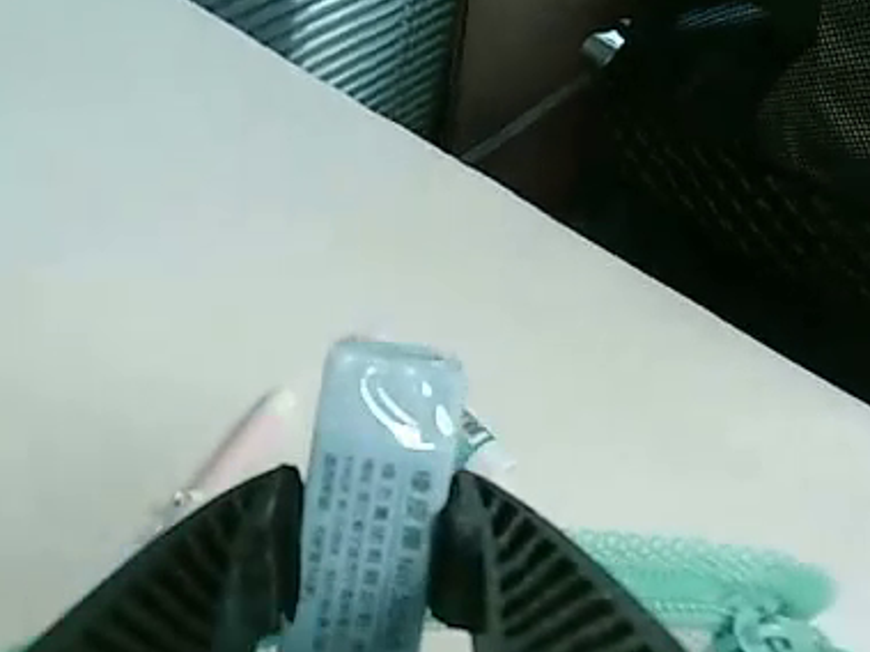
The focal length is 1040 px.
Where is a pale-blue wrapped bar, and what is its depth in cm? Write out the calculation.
Location: (384, 402)
Edge pixels: (299, 599), (423, 621)
Span in the image = sqrt((423 - 299)^2 + (621 - 599)^2) = 126 px
Actual span: about 1.6 cm
Distance = focal length * actual span / span in the image = 1040 * 1.6 / 126 = 13.2 cm
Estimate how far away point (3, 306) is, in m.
0.388
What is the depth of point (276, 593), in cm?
12.3
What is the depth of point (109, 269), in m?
0.404
